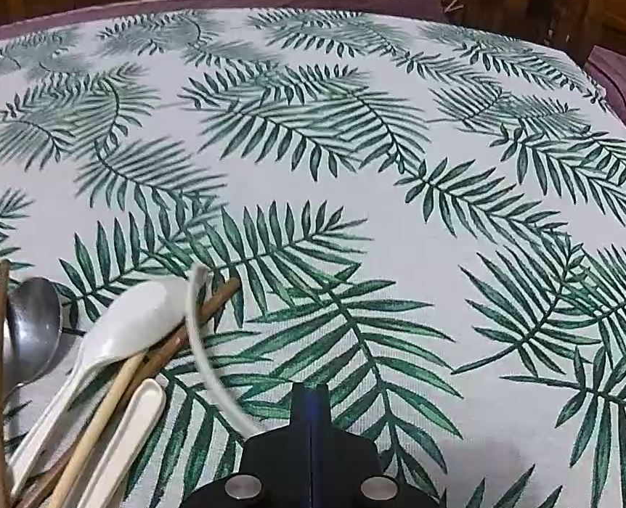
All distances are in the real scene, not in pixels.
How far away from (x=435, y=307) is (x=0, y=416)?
197 mm

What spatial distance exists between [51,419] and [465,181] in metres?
0.259

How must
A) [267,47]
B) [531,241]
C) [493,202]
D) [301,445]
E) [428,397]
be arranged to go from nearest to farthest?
[301,445] → [428,397] → [531,241] → [493,202] → [267,47]

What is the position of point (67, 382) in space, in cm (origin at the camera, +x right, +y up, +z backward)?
(-9.8, -5.0, -15.3)

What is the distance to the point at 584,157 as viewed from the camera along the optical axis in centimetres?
30.5

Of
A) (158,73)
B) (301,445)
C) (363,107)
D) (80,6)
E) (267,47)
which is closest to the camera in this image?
(301,445)

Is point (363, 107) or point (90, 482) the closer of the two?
point (90, 482)

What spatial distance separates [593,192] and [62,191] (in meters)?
0.364

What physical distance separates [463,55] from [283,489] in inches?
18.72

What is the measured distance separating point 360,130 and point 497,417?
215 millimetres

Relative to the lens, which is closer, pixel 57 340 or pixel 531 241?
pixel 57 340

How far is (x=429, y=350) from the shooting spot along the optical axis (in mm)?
184

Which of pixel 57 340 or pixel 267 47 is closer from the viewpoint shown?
pixel 57 340

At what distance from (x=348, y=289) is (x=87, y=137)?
9.40 inches

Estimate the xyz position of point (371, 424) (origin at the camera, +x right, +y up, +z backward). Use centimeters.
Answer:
(2.2, -6.5, -16.0)

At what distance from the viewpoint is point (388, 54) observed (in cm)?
42.0

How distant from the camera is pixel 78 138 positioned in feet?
0.999

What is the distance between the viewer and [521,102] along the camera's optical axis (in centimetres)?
36.1

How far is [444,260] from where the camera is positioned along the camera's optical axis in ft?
0.724

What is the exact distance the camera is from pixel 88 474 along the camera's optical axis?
0.140 metres

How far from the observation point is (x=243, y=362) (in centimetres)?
17.8

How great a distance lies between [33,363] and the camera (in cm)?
16.3

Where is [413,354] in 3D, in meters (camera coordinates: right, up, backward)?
(0.043, -0.042, -0.182)
